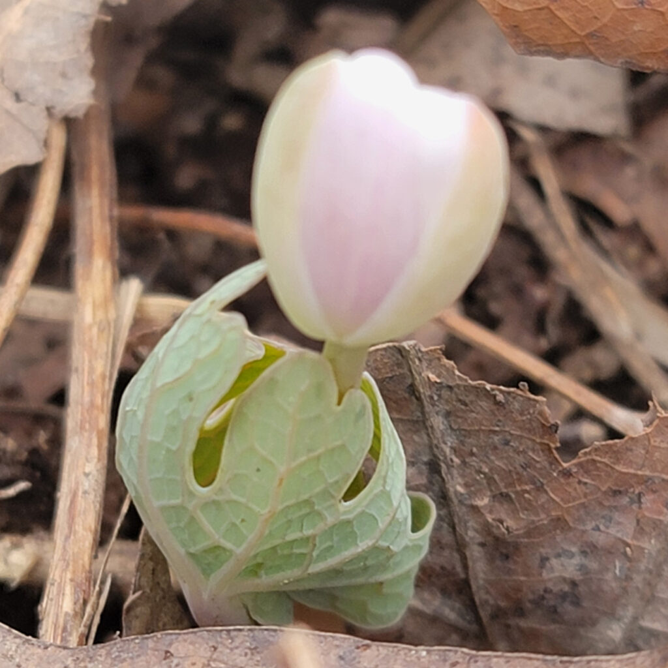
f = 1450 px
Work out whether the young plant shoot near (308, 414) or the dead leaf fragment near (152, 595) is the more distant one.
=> dead leaf fragment
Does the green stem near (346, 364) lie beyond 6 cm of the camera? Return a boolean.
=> true
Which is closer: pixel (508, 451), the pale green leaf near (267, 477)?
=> pale green leaf near (267, 477)
